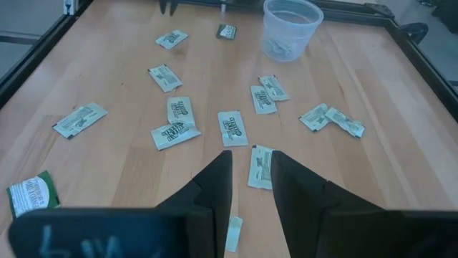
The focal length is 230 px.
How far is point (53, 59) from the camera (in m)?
0.392
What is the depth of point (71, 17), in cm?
47.2
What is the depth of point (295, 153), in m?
0.324
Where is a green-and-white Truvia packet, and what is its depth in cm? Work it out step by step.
Pixel: (231, 126)
Edges: (221, 131), (243, 126)
Size in the image = √((243 - 221)² + (131 - 126)²) = 23 px
Real size ≈ 3.4 cm
Distance = focal length × real size / size in the image = 230 × 3.4 / 23 = 34.0 cm
